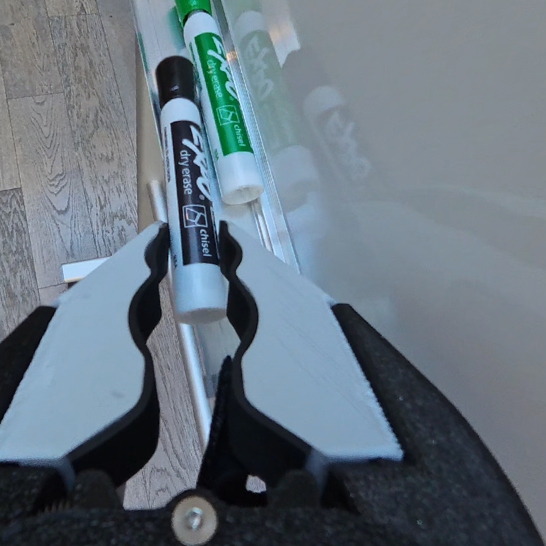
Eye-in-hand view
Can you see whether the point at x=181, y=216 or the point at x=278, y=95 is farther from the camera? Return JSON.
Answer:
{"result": "point at x=278, y=95"}
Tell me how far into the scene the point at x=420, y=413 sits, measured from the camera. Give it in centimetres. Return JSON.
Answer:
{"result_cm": 7.6}
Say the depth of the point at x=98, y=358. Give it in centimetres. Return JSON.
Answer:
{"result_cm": 7.5}
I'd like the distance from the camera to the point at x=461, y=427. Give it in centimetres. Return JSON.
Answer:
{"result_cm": 7.5}
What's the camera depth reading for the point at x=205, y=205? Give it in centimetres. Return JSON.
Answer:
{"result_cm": 14.3}
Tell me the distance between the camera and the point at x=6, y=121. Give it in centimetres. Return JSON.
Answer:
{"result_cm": 103.8}
